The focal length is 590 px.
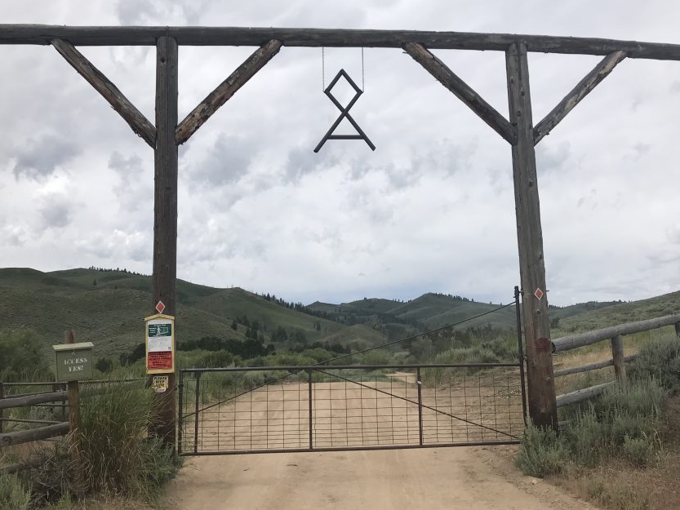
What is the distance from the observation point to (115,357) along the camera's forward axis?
24.6 metres

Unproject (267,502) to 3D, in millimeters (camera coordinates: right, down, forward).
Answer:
(-844, 2880, 6823)

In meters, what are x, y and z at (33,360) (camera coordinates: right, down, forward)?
(-9.07, 3.13, 17.60)

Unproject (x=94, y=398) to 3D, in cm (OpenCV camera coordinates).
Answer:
(-273, 160, 658)

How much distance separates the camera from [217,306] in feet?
235

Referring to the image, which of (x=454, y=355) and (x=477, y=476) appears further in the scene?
(x=454, y=355)

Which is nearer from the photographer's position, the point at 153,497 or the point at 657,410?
the point at 153,497

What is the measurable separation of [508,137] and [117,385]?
256 inches

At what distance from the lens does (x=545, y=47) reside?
30.3 ft

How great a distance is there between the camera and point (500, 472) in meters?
8.02

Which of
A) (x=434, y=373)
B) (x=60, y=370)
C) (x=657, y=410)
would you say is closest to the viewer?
(x=60, y=370)

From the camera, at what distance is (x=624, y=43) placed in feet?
31.5

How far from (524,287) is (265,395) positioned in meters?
9.56

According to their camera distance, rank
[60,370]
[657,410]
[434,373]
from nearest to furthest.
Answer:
[60,370]
[657,410]
[434,373]

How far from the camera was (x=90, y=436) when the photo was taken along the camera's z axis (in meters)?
6.41

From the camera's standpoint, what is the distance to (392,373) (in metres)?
20.6

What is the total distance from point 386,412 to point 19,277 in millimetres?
57335

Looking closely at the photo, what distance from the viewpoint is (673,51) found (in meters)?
9.96

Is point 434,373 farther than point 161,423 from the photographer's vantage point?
Yes

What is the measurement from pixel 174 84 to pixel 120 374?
4.16 m

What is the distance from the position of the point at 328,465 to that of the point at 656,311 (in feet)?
74.2

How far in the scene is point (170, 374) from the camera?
798cm

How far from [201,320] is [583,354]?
126ft
